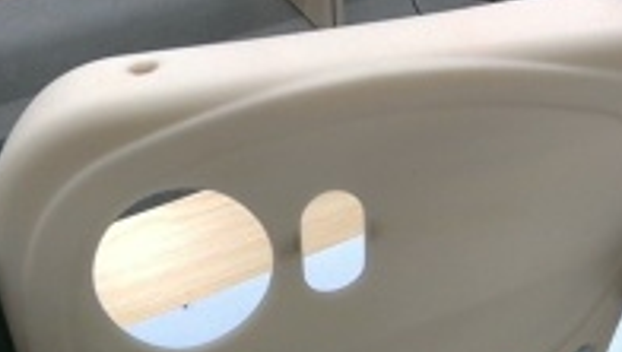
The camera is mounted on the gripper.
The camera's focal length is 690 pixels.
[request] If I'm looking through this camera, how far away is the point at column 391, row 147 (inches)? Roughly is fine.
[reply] Around 3 in
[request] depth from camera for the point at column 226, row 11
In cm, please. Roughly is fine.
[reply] Around 196 cm
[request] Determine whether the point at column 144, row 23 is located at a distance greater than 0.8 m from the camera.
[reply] Yes
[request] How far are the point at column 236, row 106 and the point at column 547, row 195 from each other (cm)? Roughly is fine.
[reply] Around 4 cm
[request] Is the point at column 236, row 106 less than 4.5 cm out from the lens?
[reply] No
